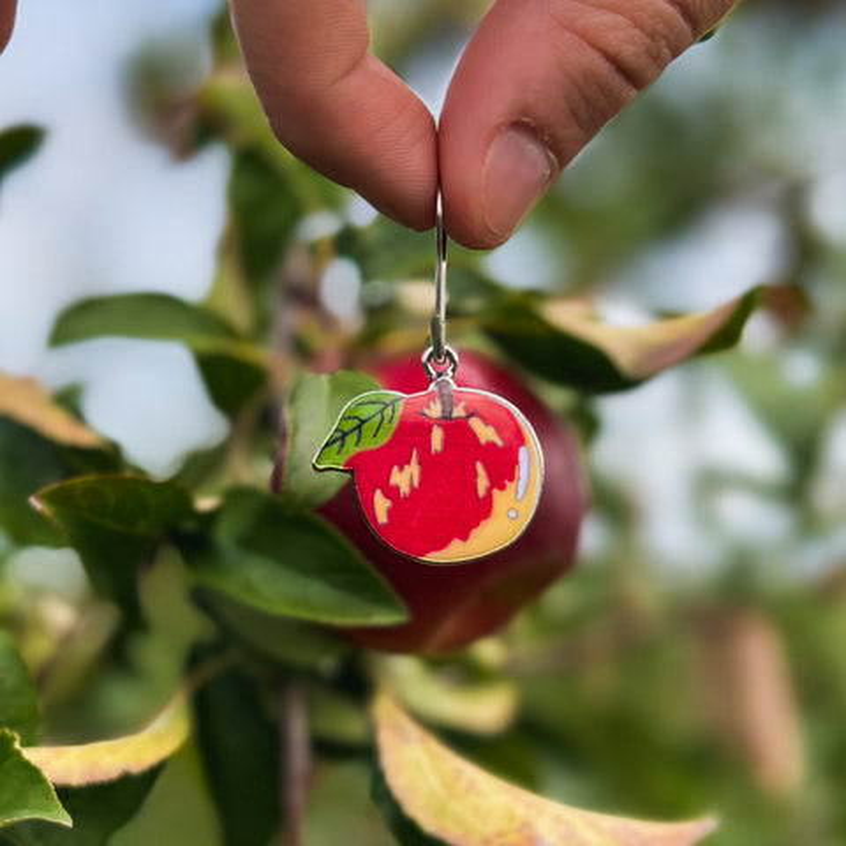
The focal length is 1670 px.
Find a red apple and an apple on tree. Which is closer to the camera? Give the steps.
Red apple: pixel (487, 577), depth ≈ 41.5 cm
Apple on tree: pixel (480, 496), depth ≈ 35.4 cm
Comparison: 35.4 < 41.5
Closer: apple on tree
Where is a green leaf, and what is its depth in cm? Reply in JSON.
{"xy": [603, 344], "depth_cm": 41.1}
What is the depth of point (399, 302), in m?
0.471
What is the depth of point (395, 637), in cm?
41.6
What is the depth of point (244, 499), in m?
0.398
